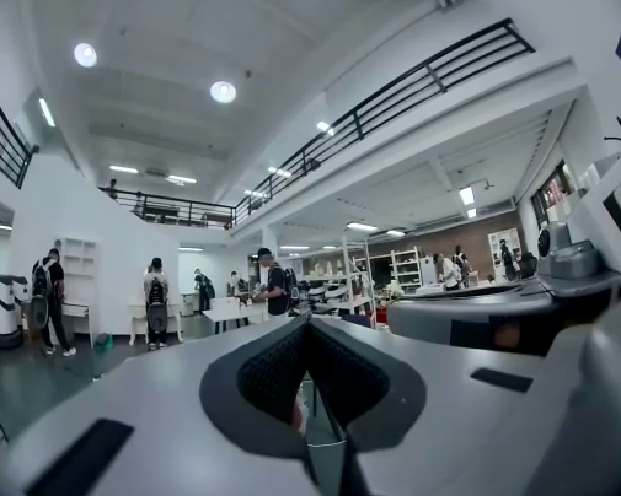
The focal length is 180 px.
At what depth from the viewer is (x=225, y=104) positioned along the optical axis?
3673 millimetres

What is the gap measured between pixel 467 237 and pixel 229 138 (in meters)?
8.18

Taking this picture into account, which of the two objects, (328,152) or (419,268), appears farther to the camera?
(419,268)

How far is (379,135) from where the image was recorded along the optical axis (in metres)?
1.97

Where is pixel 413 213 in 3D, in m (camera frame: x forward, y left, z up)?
(4.664, -2.840, 0.914)

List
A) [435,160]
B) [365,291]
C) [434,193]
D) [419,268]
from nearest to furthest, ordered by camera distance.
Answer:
1. [435,160]
2. [365,291]
3. [434,193]
4. [419,268]

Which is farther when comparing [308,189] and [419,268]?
[419,268]

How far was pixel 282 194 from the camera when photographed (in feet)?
11.44

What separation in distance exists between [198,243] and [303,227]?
121.15 inches

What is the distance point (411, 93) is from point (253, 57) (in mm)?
3364

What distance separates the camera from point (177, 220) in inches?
184.08

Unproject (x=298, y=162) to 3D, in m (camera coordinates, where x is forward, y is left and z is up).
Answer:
(3.599, 0.252, 1.781)

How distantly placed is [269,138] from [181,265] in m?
4.39

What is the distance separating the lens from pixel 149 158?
4578 mm

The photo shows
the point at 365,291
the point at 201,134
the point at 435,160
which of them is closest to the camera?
the point at 435,160

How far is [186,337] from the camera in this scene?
3.23 meters

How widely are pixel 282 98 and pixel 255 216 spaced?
302.8 centimetres

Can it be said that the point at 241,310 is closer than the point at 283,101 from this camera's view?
Yes

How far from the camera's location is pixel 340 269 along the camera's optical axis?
114.13 inches

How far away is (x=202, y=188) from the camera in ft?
21.35

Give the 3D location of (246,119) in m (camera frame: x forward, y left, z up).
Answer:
(4.269, 1.786, 3.557)

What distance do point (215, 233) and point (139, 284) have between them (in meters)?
2.65

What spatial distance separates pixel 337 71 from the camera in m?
2.73
